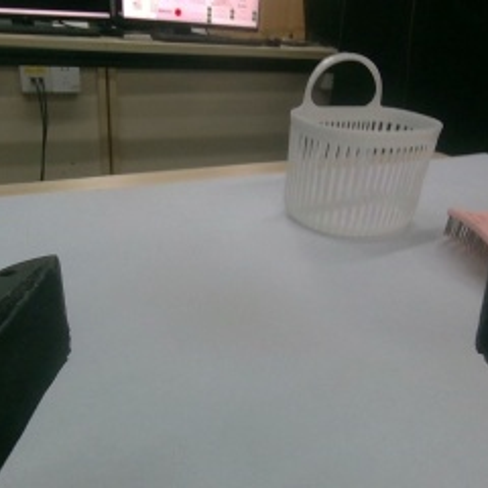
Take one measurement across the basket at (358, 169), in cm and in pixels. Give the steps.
Real size ≈ 11.9 cm
Edges: (292, 128), (426, 170)
Apparent size = √((426 - 292)² + (170 - 128)²) = 140 px
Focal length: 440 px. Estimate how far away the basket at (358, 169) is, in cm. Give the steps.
Distance from the camera = focal length · real size / apparent size = 440 · 11.9 / 140 = 37.4 cm
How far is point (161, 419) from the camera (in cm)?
20.2
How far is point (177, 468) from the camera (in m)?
0.181
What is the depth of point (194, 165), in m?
1.650
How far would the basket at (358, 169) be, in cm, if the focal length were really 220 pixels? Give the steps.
Distance from the camera = focal length · real size / apparent size = 220 · 11.9 / 140 = 18.7 cm
